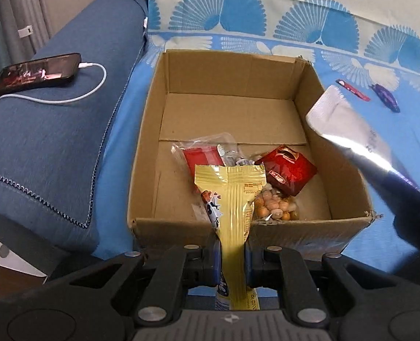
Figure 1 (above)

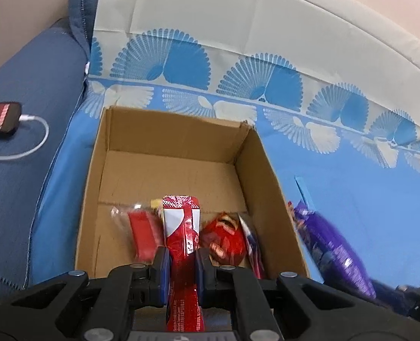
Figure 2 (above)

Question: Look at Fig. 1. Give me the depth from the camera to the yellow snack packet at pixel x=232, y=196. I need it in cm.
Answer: about 13.8 cm

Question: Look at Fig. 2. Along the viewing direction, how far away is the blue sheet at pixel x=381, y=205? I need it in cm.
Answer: about 68.0 cm

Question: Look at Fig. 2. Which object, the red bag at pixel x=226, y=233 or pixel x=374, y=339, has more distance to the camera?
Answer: the red bag at pixel x=226, y=233

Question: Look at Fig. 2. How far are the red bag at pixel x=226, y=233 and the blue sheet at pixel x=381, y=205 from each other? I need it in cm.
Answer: about 51.3 cm

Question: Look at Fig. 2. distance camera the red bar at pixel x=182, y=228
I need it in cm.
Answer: about 15.0 cm

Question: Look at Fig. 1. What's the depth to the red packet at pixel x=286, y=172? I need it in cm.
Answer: about 40.4 cm

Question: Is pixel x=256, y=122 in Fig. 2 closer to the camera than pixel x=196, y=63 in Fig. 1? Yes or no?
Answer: no

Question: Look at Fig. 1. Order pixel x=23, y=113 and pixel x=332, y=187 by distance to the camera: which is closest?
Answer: pixel x=23, y=113

